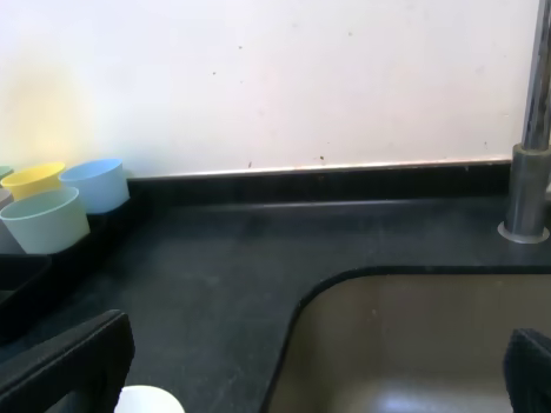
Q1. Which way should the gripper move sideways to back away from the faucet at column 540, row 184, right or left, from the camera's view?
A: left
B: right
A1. A: left

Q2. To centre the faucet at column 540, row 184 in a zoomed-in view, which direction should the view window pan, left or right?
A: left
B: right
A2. B: right

